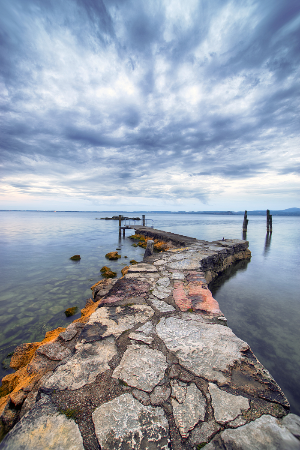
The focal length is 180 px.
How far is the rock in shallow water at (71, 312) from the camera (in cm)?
488.3
